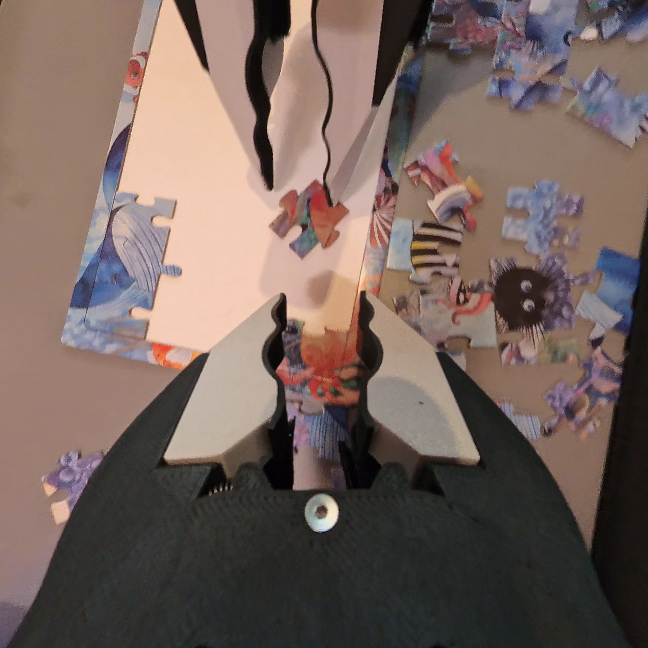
The puzzle tray at <210, 175> further away than pixel <513, 421>? Return a boolean.
true
I want to know how far pixel <224, 232> is from the camera. Measure in cm.
19.3 centimetres
is pixel <357, 616> more distant from the lens than pixel <477, 366>
Return a boolean.
false
What's the z-distance of pixel <506, 182> from the camera, in cm?
18.1 centimetres
Could you estimate how far pixel <26, 562> is from the camera, in cm?
18.8 centimetres
